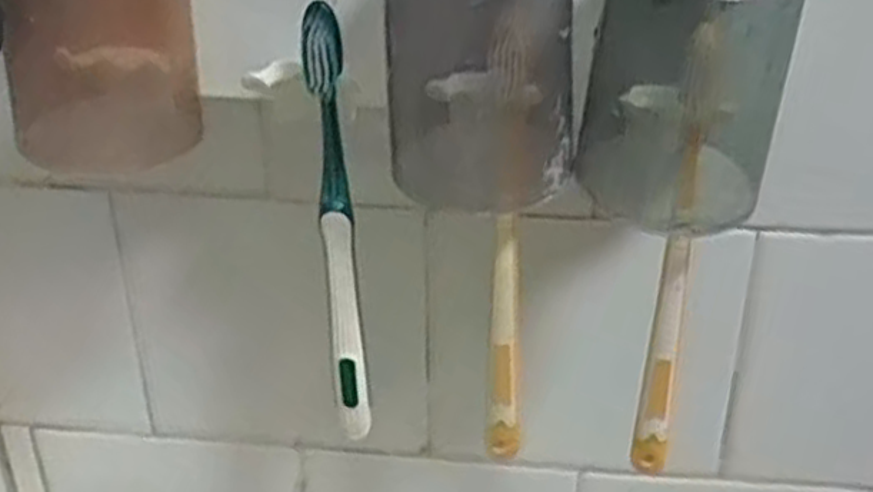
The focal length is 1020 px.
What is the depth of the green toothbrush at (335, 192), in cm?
38.0
